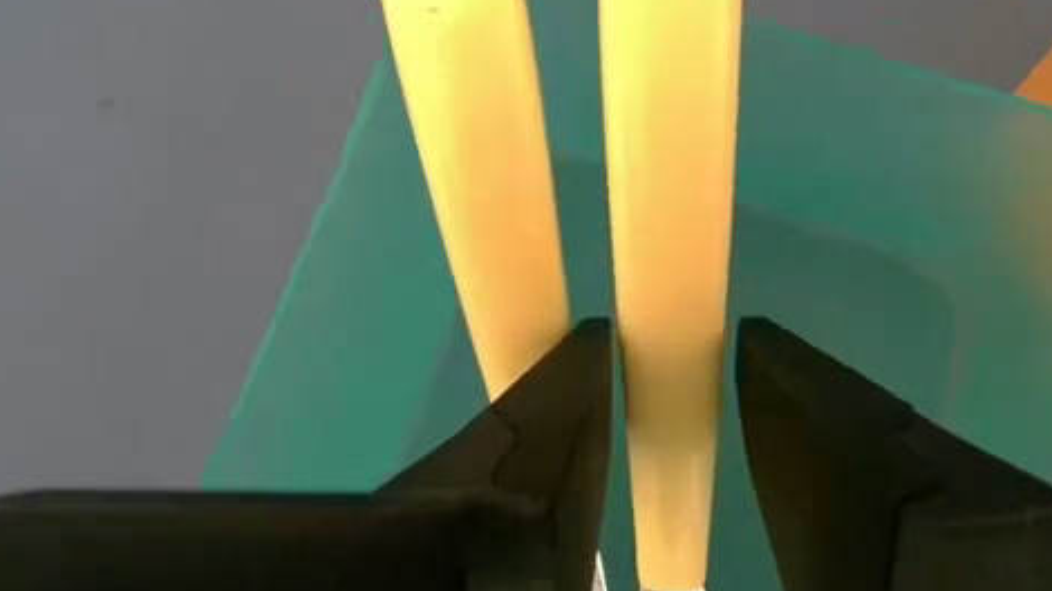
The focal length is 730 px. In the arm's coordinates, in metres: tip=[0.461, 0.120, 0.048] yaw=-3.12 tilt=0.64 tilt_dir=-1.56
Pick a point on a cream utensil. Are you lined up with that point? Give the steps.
Cream utensil: at (665, 191)
Where the gripper would land if lowered straight down: (671, 346)
Gap right in the image ≈ -0.003 m
Gap up in the image ≈ 0.014 m
Image right, in the arm's axes = (cos(yaw), sin(yaw)) = (cos(-3.12), sin(-3.12)) = (-1.000, -0.022)
Image up, in the arm's axes = (-sin(yaw), cos(yaw)) = (0.022, -1.000)
Move = gap right · image right + gap up · image up = -0.003 · (-1.000, -0.022) + 0.014 · (0.022, -1.000) = (0.003, -0.014) m
Goal = tip + move = (0.461, 0.120) + (0.003, -0.014) = (0.464, 0.106) m
Length of the move = √(0.003² + (-0.014)²) = 0.014 m
Lined up (within 0.02 m)? 0.014 < 0.02, so yes
